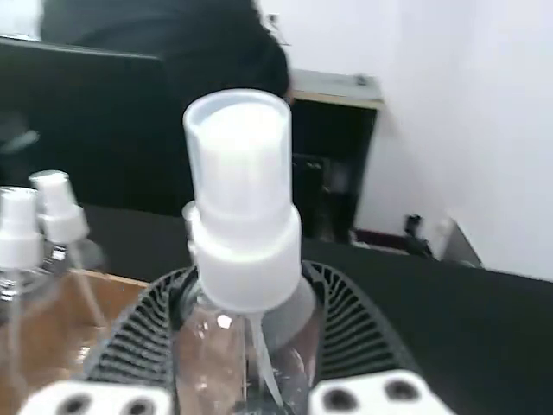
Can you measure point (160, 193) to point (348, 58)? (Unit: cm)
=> 123.0
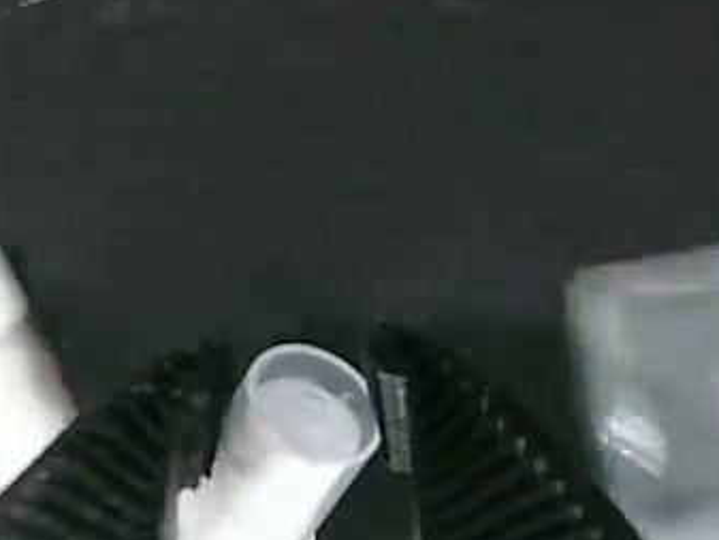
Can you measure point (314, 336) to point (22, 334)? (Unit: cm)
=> 4.5
